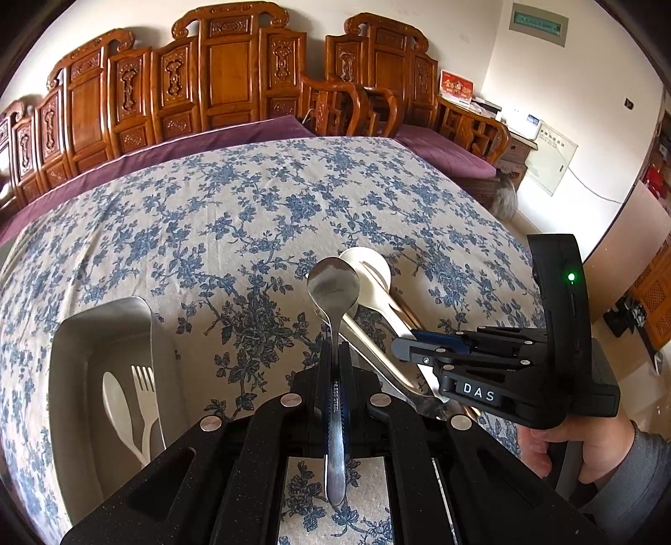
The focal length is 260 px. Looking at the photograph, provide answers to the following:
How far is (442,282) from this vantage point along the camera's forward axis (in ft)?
0.94

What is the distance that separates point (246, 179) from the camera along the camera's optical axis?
38.3 cm

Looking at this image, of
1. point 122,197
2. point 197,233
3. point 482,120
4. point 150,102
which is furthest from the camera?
point 482,120

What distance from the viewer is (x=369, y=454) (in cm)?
6.4

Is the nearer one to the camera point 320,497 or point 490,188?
point 320,497

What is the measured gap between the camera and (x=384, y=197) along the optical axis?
39.3cm

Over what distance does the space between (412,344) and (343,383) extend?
117 mm

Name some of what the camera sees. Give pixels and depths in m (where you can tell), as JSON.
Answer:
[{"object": "steel spoon", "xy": [334, 289], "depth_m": 0.142}, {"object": "white spoon", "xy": [118, 403]}]

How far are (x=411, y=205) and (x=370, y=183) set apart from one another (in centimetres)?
8.3

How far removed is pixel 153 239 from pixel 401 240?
1.079ft

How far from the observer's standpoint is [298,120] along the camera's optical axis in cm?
97.6

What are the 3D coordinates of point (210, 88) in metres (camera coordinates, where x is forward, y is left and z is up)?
(0.757, 0.528, 0.832)

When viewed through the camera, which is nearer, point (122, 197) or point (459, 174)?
point (122, 197)

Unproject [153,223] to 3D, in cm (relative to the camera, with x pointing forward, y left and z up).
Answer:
(29.5, 26.0, 8.9)

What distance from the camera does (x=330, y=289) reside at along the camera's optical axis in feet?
0.47

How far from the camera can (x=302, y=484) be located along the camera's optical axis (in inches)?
5.65

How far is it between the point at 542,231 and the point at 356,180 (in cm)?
162.2

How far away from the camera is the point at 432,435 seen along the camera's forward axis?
6.9 cm
